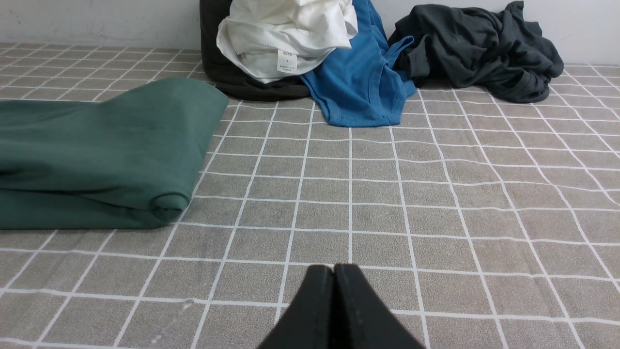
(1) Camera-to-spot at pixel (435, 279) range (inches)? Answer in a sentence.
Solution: Measured from the camera, the spot at pixel (435, 279) is 12.4 in away.
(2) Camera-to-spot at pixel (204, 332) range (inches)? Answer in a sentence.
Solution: Measured from the camera, the spot at pixel (204, 332) is 10.8 in away.
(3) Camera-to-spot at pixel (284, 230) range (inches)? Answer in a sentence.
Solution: Measured from the camera, the spot at pixel (284, 230) is 14.0 in away.
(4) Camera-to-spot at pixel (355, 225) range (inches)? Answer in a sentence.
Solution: Measured from the camera, the spot at pixel (355, 225) is 14.4 in away.
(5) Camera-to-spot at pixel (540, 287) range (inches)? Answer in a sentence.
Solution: Measured from the camera, the spot at pixel (540, 287) is 12.2 in away.
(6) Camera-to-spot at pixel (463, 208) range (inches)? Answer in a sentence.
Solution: Measured from the camera, the spot at pixel (463, 208) is 15.3 in away.
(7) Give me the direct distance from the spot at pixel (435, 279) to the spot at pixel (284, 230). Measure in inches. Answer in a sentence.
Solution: The distance of the spot at pixel (435, 279) from the spot at pixel (284, 230) is about 4.8 in.
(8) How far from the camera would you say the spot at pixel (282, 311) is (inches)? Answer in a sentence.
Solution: The z-distance from the camera to the spot at pixel (282, 311) is 11.4 in.
